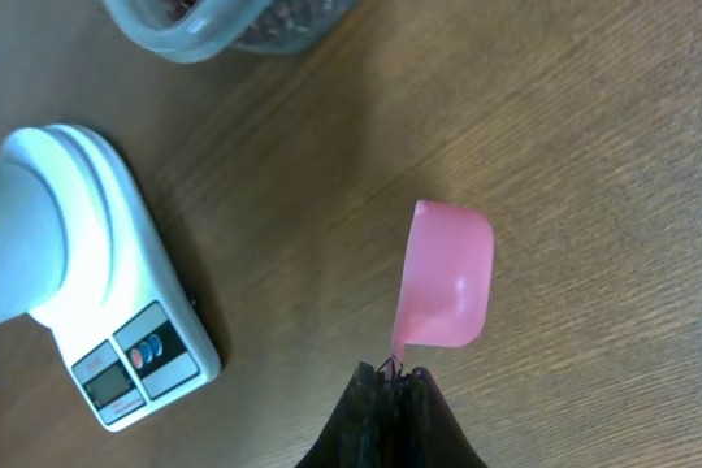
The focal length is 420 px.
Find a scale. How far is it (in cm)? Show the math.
Pixel: (116, 312)
Edge pixels: (10, 135), (150, 414)
Size in the image = √((150 - 10)² + (414 - 135)²) = 312 px
Actual size ≈ 22.0 cm
Distance = focal length × actual size / size in the image = 420 × 22.0 / 312 = 29.6 cm
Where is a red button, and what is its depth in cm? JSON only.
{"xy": [137, 359], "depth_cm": 29.5}
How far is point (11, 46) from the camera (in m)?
0.361
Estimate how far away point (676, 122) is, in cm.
15.1
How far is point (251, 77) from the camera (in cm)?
24.0
